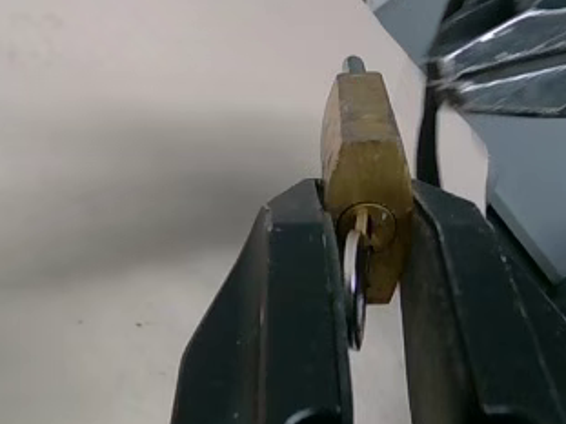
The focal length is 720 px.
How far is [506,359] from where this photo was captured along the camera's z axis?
0.212 ft

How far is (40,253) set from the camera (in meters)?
0.25

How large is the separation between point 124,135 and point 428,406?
0.851 feet

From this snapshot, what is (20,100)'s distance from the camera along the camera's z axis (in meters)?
0.28

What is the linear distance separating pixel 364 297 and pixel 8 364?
0.16 metres

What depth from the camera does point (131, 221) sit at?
28.6 cm

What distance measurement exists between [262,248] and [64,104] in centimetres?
23.9

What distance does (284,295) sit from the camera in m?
0.07

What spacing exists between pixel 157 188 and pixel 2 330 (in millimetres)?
106

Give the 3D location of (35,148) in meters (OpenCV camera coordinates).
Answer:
(-0.093, -0.024, 0.270)

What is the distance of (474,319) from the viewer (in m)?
0.07

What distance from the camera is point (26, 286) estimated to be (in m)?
0.23

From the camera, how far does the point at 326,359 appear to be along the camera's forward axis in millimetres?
65

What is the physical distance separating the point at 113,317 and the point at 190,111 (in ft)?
0.45

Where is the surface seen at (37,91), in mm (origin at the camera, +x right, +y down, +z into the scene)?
(-99, -49, 287)

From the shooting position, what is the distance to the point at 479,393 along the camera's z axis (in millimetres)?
62

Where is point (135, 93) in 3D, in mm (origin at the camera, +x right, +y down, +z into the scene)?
(-69, -56, 335)
